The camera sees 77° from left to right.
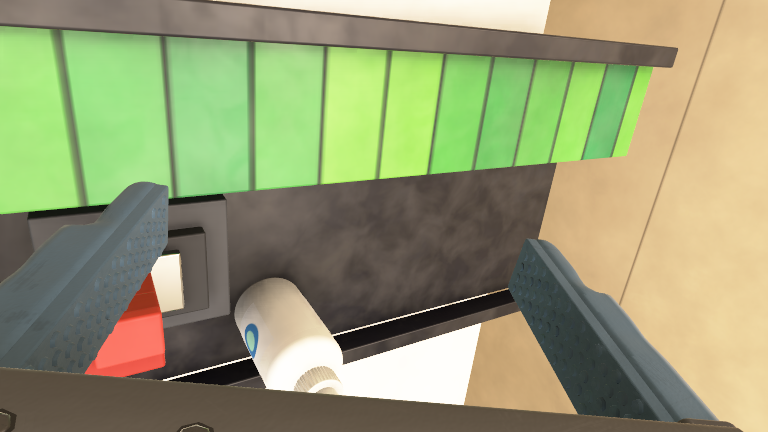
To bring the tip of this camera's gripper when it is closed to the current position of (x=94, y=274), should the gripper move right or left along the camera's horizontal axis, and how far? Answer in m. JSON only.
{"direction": "left", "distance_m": 0.048}

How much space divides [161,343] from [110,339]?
2.5 cm

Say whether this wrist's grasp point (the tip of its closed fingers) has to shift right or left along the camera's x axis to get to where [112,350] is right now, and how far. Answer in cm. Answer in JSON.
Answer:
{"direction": "left", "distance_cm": 13.2}

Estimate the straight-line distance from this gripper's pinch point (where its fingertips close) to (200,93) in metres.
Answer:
0.19

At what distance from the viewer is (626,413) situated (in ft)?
0.33

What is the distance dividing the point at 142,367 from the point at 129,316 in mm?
38

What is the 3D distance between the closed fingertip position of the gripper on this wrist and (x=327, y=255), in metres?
0.35

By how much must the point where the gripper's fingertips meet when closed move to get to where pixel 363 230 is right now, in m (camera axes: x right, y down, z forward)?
(-0.012, 0.008, 0.358)

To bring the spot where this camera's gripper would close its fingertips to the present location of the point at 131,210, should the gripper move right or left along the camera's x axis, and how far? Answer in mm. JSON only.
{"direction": "left", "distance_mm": 54}

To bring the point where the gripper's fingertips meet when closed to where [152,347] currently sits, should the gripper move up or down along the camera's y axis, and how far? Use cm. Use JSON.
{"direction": "down", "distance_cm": 6.4}

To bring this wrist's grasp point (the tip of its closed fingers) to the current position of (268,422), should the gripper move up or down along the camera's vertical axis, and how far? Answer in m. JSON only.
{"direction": "down", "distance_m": 0.017}

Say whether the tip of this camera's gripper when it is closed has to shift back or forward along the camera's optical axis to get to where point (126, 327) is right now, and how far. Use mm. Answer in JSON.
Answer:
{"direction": "forward", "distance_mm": 97}

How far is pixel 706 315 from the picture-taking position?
1.25 metres

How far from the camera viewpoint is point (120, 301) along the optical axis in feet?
0.37

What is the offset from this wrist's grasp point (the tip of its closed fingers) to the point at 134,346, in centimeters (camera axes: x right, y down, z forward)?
(-12.3, 6.2, 10.4)

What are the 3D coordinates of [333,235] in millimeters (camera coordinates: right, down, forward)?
(-52, 20, 493)

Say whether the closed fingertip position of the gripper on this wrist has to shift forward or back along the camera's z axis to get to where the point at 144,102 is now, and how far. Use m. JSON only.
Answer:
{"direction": "forward", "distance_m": 0.126}

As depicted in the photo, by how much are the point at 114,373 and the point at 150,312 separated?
0.04 meters

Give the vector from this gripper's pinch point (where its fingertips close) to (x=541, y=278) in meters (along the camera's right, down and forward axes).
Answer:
(0.057, 0.011, -0.009)

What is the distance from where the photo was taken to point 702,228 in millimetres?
1238
